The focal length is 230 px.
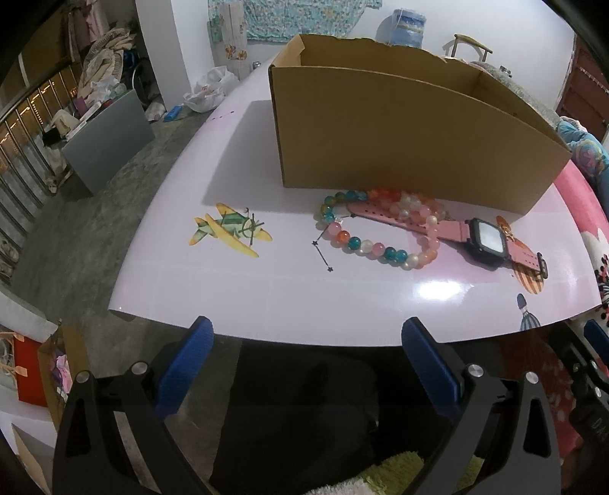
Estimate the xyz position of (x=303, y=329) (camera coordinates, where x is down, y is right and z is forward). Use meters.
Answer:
(0.046, 0.000, 0.145)

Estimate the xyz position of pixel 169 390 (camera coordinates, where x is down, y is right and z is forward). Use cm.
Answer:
(4.5, -4.5, 6.0)

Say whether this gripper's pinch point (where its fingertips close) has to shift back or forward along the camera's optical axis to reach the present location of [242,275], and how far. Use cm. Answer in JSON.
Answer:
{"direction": "forward", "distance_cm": 3.4}

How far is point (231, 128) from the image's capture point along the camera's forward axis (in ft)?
0.869

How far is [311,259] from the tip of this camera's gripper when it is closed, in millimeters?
51

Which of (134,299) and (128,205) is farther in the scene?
(128,205)

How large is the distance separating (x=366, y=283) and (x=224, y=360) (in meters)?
0.589

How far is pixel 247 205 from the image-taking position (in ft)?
0.643

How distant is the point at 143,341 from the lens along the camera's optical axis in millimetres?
590

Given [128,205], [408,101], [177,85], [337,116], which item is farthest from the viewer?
[177,85]

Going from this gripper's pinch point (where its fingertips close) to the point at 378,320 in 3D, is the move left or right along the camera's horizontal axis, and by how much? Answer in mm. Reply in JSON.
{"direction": "right", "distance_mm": 50}

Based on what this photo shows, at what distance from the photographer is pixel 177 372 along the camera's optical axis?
2.71 inches

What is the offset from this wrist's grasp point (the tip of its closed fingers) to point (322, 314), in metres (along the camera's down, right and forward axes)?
(0.003, 0.012, 0.019)

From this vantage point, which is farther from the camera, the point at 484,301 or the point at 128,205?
the point at 128,205

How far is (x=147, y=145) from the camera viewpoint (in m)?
1.117

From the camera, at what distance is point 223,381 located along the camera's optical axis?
570 millimetres

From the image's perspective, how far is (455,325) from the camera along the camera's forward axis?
5.50 inches

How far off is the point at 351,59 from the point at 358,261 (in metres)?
0.291

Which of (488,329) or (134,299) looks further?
(134,299)

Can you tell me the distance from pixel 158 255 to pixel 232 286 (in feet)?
0.262

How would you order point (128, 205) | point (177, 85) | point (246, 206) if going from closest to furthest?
point (246, 206)
point (128, 205)
point (177, 85)

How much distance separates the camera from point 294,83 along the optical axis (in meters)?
0.116

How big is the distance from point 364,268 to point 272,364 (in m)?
0.099

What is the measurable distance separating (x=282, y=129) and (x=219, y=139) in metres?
0.148

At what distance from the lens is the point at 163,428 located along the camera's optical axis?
0.135ft

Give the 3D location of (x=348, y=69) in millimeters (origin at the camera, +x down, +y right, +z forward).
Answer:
(-110, 26, 103)
